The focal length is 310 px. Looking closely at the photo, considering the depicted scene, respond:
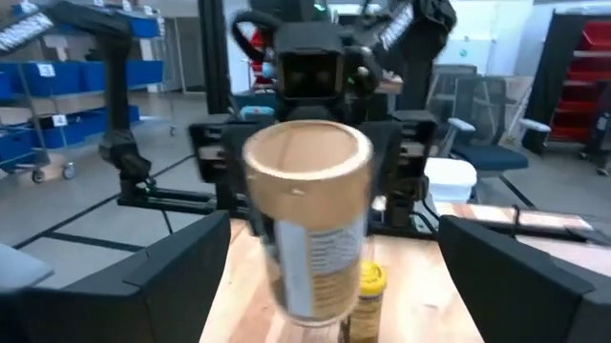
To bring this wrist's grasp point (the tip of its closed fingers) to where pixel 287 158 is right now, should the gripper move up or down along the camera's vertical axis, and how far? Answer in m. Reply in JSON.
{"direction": "up", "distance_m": 0.027}

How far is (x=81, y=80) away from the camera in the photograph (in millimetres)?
3173

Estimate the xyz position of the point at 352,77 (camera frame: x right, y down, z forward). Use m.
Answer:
(0.048, -0.099, 0.316)

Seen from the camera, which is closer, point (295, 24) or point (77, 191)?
point (295, 24)

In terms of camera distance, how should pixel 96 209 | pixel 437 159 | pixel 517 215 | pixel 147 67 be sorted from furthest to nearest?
pixel 147 67 → pixel 96 209 → pixel 437 159 → pixel 517 215

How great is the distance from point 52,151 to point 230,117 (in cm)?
393.1

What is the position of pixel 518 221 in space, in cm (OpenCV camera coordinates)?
(45.2, 10.0, 65.2)

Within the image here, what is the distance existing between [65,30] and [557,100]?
15.270 feet

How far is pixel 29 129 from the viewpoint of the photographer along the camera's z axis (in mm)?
2984

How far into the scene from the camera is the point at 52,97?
300.4 centimetres

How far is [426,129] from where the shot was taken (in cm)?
22.2

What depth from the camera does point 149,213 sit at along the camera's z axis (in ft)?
7.964

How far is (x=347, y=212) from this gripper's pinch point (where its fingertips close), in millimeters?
31

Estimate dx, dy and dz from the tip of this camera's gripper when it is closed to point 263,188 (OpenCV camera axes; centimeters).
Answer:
(-2.9, -1.3, 2.5)

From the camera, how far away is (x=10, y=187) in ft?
9.509

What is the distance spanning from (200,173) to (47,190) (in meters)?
3.487

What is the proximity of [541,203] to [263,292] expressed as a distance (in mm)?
2962

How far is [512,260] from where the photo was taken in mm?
74

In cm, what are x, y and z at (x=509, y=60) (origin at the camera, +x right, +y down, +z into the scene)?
(258.9, -145.9, 390.4)

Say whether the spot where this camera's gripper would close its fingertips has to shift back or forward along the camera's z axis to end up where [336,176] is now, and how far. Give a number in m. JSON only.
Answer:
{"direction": "forward", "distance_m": 0.018}

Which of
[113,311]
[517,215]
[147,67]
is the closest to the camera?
[113,311]

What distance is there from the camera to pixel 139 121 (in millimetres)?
4794

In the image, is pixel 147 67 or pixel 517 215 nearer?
pixel 517 215

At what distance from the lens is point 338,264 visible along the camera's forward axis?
0.153m

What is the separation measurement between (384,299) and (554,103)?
4425mm

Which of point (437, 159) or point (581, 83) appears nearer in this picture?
point (437, 159)

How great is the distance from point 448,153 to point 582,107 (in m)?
2.440
